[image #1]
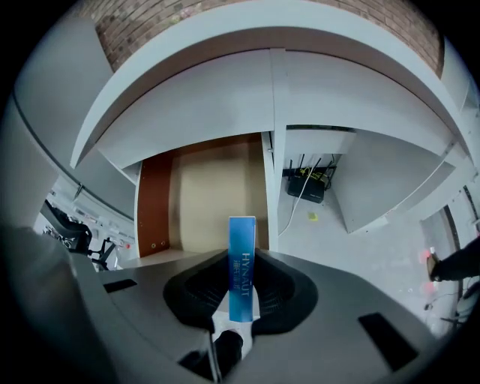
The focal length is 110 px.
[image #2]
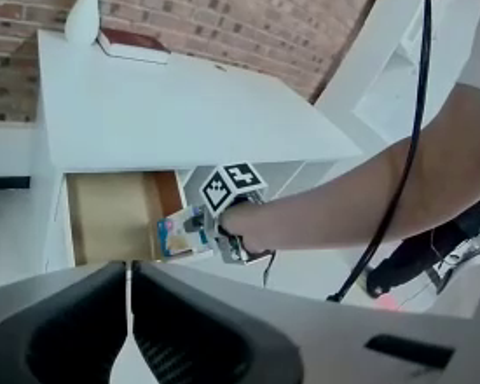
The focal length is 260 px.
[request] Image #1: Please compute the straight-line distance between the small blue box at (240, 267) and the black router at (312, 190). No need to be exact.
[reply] 89 cm.
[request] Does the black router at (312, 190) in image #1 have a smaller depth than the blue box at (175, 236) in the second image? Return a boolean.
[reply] False
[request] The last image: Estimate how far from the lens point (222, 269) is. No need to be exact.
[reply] 146 cm.
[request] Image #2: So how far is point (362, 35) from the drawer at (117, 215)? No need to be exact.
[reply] 209 cm.
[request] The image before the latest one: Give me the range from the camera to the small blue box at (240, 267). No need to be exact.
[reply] 9 cm.
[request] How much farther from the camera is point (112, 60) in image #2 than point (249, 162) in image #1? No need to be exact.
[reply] 42 cm.
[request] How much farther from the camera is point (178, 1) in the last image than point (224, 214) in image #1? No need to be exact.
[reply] 59 cm.
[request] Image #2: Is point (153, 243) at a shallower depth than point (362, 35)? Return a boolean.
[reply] True
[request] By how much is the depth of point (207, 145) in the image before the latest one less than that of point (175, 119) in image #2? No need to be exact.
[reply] 37 cm.
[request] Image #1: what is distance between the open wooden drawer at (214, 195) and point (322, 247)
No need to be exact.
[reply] 78 cm.
